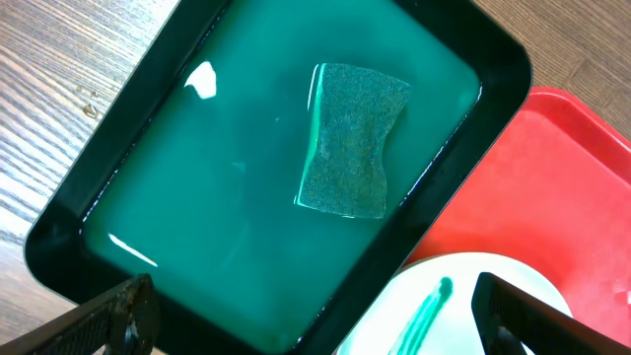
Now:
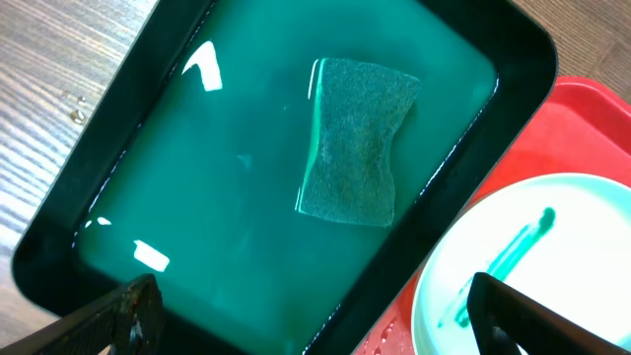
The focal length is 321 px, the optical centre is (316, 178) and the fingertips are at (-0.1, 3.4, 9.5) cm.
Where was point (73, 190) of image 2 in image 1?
[85, 179]
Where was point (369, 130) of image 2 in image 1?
[365, 129]
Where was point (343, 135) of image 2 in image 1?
[340, 133]
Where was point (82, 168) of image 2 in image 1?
[94, 158]
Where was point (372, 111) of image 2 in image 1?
[367, 112]
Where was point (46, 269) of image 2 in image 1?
[55, 254]
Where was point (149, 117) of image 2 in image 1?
[158, 114]
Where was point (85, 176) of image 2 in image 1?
[97, 166]
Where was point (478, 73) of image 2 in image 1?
[464, 81]
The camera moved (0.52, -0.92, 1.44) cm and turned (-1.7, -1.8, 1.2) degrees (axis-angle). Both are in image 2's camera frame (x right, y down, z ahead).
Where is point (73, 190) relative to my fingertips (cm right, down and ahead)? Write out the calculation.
Match in image 1: (85, 179)
Lens distortion: small
Without the rotation = (85, 179) rotated by (1.7, 1.8, -1.2) degrees = (100, 174)
Disparity in x = 100 - 73 = 27 px
Pixels from centre = 100 - 316 = -216 px
Depth = (focal length · move right - pixels from centre · move ahead) / disparity = (321 · 0.52 - (-216) · 1.44) / 27 = (166.92 - (-311.04)) / 27 = 477.96 / 27 = 17.7 cm
Right of the camera ≈ -13.6 cm
Down from the camera ≈ 0.7 cm
Offset = (right, down, depth) - fingertips = (-13.6, 0.7, 17.7) - (-0.1, 3.4, 9.5) = (-13.5, -2.7, 8.2) cm
Would closing now pinch that exact spot? no
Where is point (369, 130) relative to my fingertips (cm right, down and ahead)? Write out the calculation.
Match in image 1: (365, 129)
Lens distortion: small
Without the rotation = (365, 129) rotated by (1.7, 1.8, -1.2) degrees = (374, 118)
Disparity in y = 118 - 130 = -12 px
Pixels from centre = 118 - 178 = -60 px
Depth = (focal length · move down - pixels from centre · move ahead) / disparity = (321 · (-0.92) - (-60) · 1.44) / (-12) = (-295.32 - (-86.4)) / (-12) = -208.92 / (-12) = 17.4 cm
Right of the camera = (x - centre x) · depth / focal length = (369 - 316) · 17.4 / 321 = 2.9 cm
Down from the camera = (y - centre y) · depth / focal length = (130 - 178) · 17.4 / 321 = -2.6 cm
Offset = (right, down, depth) - fingertips = (2.9, -2.6, 17.4) - (-0.1, 3.4, 9.5) = (3.0, -6.0, 7.9) cm
Would closing now pinch that exact spot? no
